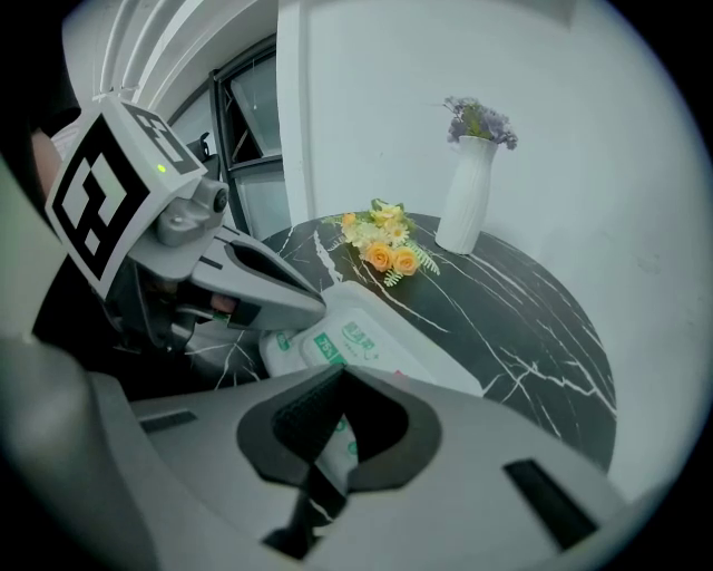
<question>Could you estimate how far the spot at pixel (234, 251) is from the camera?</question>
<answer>The spot at pixel (234, 251) sits about 0.111 metres away.</answer>
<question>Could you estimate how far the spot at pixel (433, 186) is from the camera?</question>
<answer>The spot at pixel (433, 186) sits about 0.486 metres away.</answer>
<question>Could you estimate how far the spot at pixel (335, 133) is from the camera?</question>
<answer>The spot at pixel (335, 133) sits about 0.486 metres away.</answer>
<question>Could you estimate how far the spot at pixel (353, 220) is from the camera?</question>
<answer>The spot at pixel (353, 220) sits about 0.313 metres away.</answer>
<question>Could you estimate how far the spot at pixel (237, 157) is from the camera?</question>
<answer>The spot at pixel (237, 157) sits about 0.996 metres away.</answer>
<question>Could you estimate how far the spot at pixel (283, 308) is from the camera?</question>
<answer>The spot at pixel (283, 308) sits about 0.107 metres away.</answer>
